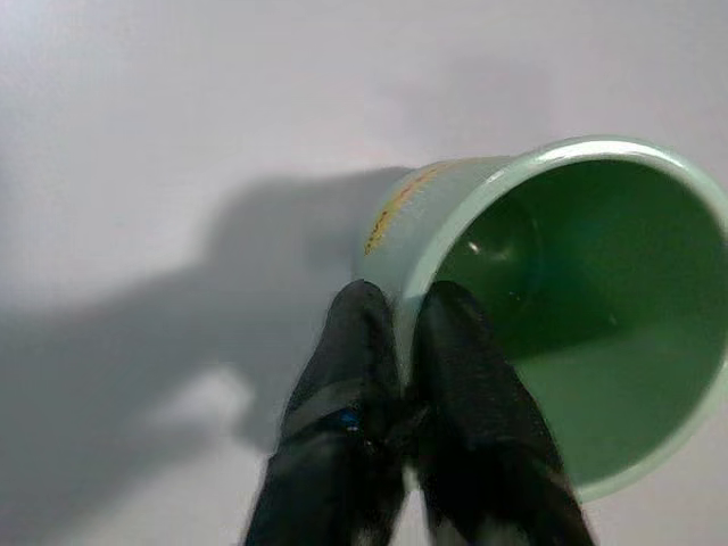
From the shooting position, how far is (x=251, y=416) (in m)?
0.172

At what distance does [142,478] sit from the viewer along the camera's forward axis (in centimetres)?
16.4

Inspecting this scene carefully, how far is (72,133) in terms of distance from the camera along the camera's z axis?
14.9 cm

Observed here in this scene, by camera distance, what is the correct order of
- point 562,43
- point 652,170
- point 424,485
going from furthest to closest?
point 562,43, point 652,170, point 424,485

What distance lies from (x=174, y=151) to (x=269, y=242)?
4.4cm

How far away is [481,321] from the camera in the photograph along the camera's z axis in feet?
0.253

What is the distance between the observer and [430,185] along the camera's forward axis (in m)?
0.108

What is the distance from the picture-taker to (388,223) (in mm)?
125

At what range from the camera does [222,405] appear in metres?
0.169

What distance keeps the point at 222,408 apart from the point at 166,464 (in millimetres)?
27

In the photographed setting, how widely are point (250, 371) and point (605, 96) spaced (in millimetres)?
185

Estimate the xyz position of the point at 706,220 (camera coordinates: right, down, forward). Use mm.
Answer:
(69, -9, 92)

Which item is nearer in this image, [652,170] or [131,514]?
[652,170]

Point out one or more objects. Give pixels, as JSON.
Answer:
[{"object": "mug", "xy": [568, 331]}]

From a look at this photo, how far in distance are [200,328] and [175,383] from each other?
22 mm

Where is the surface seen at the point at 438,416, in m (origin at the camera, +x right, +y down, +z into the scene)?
(0.011, 0.021, 0.066)

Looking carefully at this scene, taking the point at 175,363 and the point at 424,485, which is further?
the point at 175,363

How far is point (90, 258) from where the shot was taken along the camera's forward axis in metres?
0.153
